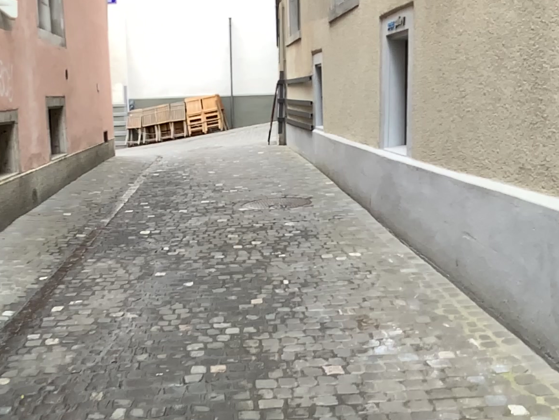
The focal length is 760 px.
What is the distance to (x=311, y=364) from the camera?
375 centimetres

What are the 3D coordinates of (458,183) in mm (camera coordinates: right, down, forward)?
(1106, -166, 4814)

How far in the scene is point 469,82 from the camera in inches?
182

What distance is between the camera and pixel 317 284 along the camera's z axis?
5035 millimetres

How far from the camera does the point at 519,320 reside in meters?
3.93

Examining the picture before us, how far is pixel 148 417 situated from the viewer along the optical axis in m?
3.25

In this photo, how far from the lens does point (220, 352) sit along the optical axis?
3935 millimetres

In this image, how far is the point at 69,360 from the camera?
3.92m

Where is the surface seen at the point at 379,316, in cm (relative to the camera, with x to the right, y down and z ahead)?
(56, 60, 438)

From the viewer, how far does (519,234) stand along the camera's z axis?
393 centimetres

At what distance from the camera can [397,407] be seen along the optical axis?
10.7 feet
